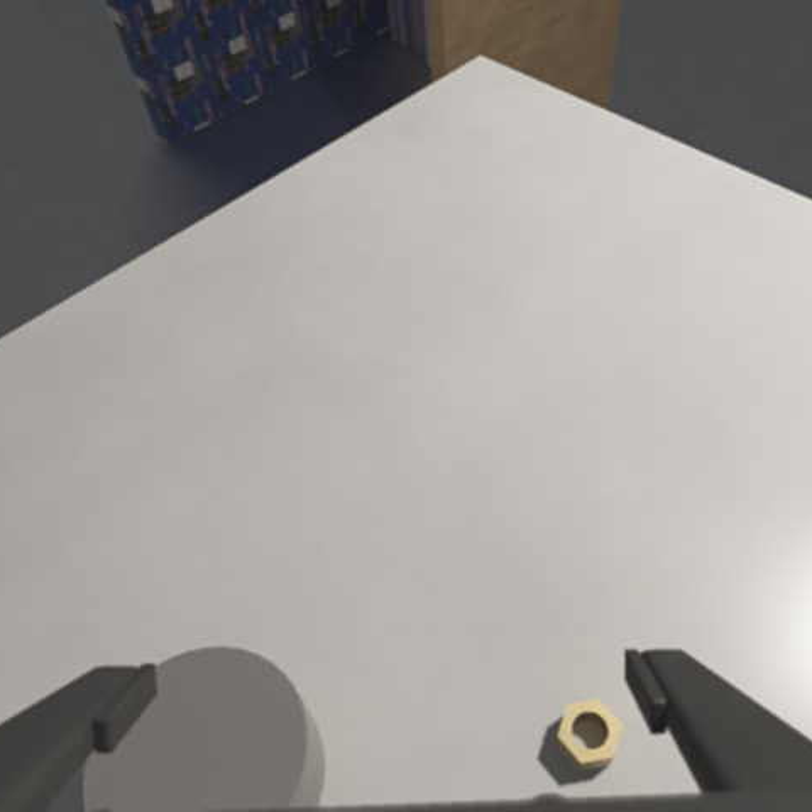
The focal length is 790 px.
[INFO] closest to claw, the surface at 547,540 or the cylinder: cylinder
[INFO] gripper approach offset of the nut (cm): 5
[INFO] the surface at 449,479 distance along gripper axis (cm): 10
[INFO] wrist-cam vertical offset from the gripper's centerline to the nut (cm; positive means down): +3
